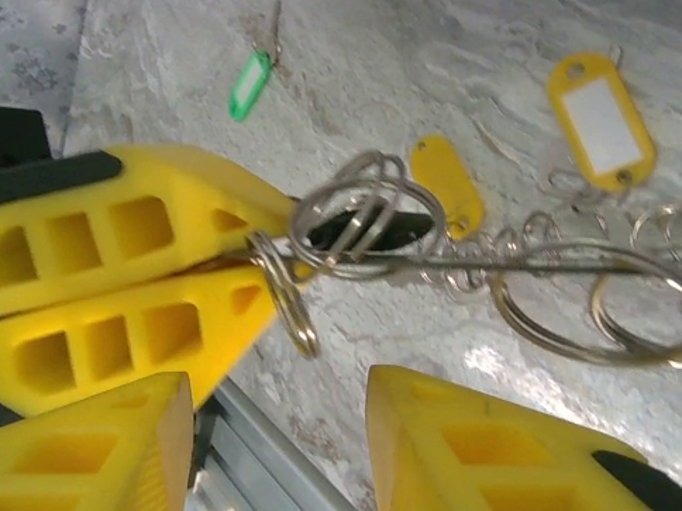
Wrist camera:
**From the wrist camera view, how far is the green key tag @ (254, 75) from the fingertips? (Unit: inches)**
Around 10.4 in.

